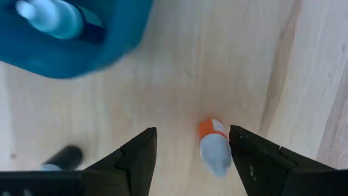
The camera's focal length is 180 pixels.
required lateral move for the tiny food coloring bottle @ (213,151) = right
